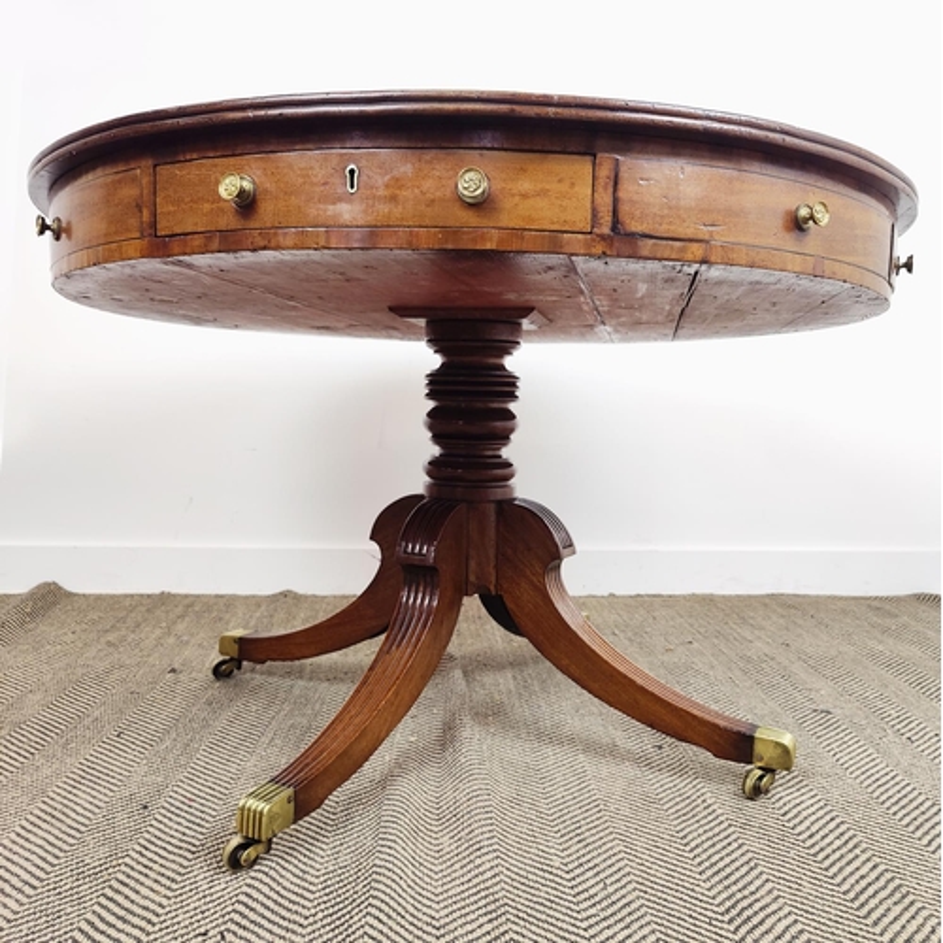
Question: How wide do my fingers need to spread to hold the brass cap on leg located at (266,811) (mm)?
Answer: 51

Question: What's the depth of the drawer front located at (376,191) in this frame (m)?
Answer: 1.18

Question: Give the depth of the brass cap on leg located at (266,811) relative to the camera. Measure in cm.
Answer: 134

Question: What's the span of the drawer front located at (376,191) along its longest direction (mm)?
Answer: 391

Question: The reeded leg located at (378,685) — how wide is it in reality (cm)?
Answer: 6

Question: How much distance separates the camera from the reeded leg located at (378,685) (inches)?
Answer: 60

